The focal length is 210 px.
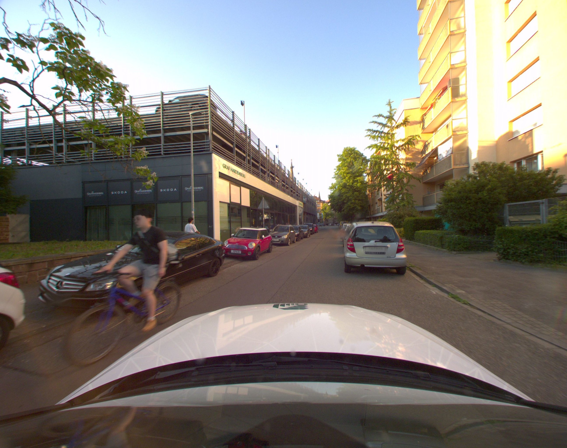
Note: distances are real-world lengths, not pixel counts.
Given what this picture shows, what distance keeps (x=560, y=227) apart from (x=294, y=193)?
110 feet

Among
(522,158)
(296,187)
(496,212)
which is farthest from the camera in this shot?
(296,187)

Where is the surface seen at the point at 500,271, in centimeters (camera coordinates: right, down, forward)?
(597, 134, 595)

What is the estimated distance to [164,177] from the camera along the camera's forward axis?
42.8ft

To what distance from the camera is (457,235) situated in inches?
357

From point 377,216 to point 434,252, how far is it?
1352 inches

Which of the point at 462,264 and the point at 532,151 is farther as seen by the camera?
the point at 532,151

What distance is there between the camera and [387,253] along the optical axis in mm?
6046

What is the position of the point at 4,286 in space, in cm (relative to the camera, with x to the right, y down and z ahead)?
(-357, 79, 267)

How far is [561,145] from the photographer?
11.4m

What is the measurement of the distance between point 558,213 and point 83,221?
73.9 ft

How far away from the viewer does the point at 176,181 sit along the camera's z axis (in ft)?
42.7

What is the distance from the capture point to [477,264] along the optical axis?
697 cm

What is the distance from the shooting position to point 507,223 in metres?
8.55

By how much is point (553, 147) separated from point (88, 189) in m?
27.9

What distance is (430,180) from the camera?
22611mm

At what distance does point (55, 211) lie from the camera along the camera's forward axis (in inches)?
568

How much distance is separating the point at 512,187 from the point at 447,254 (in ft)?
13.7

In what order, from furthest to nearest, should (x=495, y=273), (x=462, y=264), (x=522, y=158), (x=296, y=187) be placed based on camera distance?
(x=296, y=187)
(x=522, y=158)
(x=462, y=264)
(x=495, y=273)

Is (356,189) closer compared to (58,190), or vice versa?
(58,190)

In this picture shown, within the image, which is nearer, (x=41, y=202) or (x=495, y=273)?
(x=495, y=273)

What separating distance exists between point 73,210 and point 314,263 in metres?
16.5

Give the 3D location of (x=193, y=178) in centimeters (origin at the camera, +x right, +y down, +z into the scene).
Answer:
(-573, -266, 1288)
